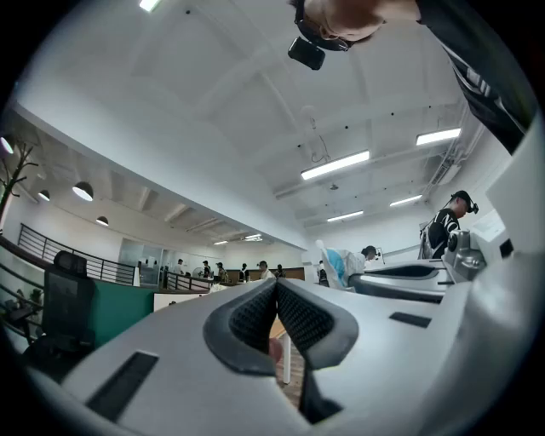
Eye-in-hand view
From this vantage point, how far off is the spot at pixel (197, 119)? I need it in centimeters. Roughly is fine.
178 centimeters

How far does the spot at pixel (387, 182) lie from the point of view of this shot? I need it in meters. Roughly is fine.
3.14 meters

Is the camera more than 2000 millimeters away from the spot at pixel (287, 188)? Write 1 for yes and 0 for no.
1

